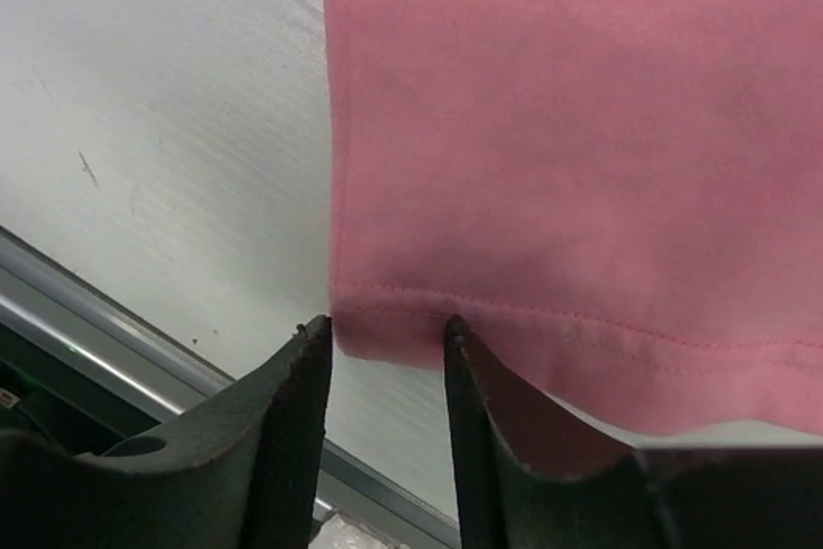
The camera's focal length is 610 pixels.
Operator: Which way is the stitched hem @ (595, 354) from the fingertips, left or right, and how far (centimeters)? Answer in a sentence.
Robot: The lateral shift required before the jaws line up with the stitched hem @ (595, 354) is 4.8 cm to the right.
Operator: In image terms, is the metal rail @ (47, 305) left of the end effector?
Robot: Yep.
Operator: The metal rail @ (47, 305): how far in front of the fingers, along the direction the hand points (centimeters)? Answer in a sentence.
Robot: Along where the gripper points, the separation between its tips and the metal rail @ (47, 305) is 2.9 cm.
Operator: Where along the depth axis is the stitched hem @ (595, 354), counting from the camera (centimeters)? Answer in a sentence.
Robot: The z-distance from the camera to the stitched hem @ (595, 354) is 13.7 cm.
